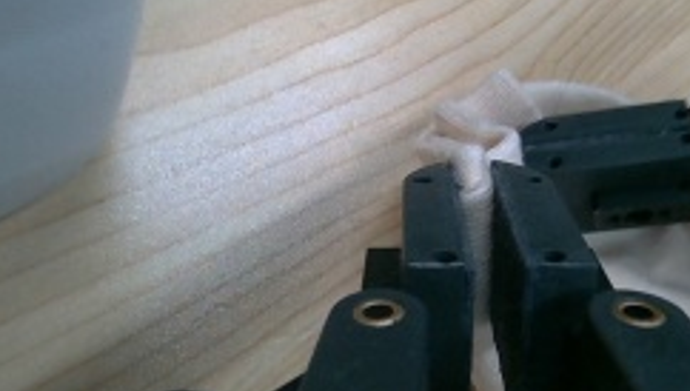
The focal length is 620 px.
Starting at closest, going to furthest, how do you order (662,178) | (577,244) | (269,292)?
(577,244), (662,178), (269,292)

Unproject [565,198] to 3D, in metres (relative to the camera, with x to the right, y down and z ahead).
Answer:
(0.042, 0.001, 0.115)

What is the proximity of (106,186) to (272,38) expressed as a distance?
0.057m

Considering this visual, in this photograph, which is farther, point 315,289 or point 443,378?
point 315,289

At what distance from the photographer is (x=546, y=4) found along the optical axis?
0.679 ft

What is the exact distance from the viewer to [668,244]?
6.01 inches

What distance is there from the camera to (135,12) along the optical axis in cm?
9.6

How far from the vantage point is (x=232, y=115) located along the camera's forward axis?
0.470 ft

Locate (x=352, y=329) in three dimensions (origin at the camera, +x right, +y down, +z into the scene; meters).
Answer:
(0.001, 0.015, 0.069)

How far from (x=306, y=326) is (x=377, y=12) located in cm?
9.4

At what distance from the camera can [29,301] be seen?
11.2 centimetres

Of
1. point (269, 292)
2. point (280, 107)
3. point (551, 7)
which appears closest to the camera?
point (269, 292)

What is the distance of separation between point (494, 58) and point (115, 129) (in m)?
0.110

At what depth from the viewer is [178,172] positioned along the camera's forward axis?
13.2cm

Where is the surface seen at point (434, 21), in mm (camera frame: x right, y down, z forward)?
(27, -52, 182)

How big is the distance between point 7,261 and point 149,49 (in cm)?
5.5

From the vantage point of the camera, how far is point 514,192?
9.3 cm

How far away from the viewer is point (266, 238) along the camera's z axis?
132 millimetres

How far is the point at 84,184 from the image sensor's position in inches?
4.91

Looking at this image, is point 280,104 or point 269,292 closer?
point 269,292

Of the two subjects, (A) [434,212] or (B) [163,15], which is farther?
(B) [163,15]

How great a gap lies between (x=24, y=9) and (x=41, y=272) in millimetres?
59
